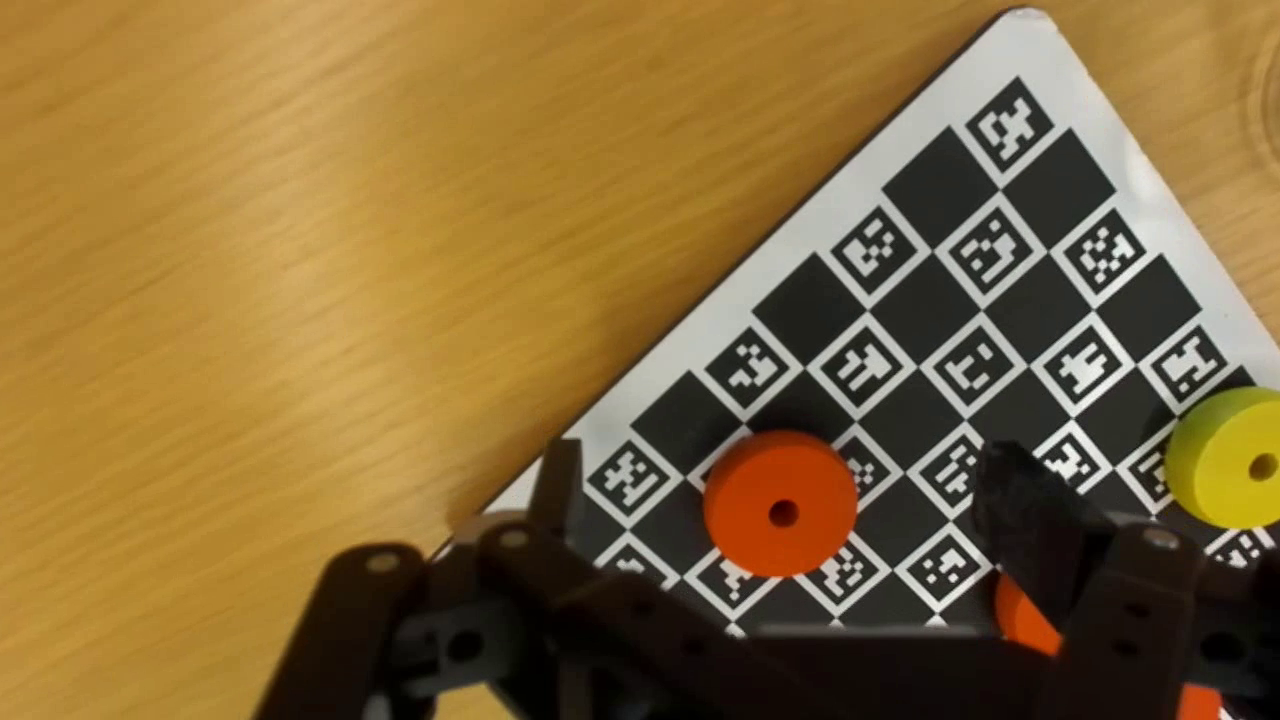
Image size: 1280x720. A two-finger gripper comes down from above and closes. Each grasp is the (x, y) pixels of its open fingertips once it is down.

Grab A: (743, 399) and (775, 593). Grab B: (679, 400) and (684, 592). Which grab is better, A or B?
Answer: A

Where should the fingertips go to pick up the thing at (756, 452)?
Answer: [[671, 552], [882, 441]]

